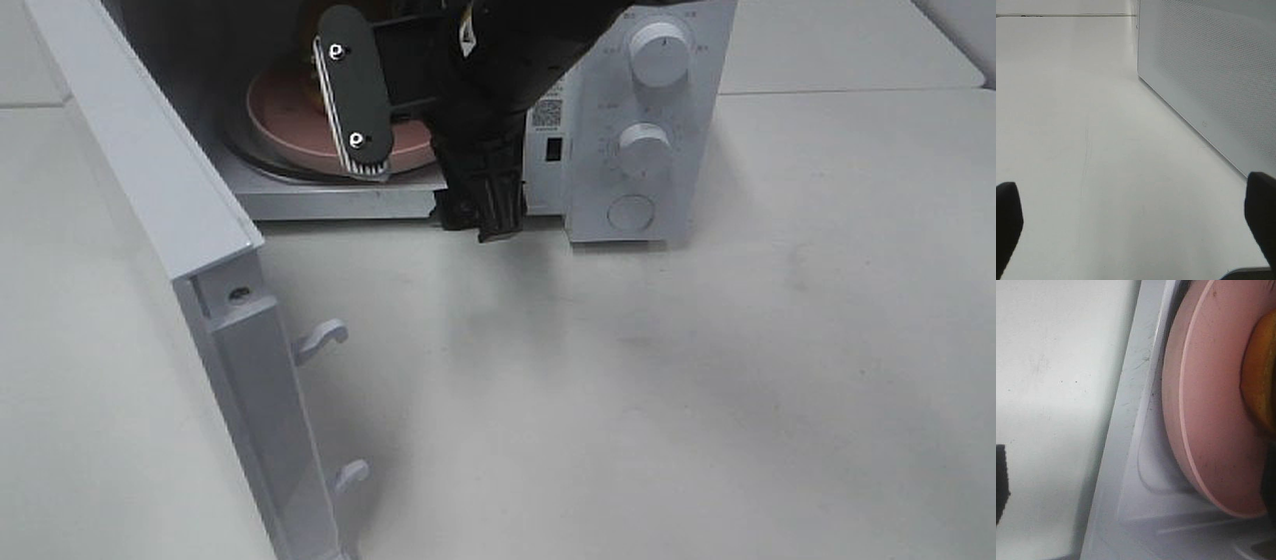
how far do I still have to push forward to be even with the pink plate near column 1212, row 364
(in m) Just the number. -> 0.153
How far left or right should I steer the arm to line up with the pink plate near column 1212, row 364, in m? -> right: 0.062
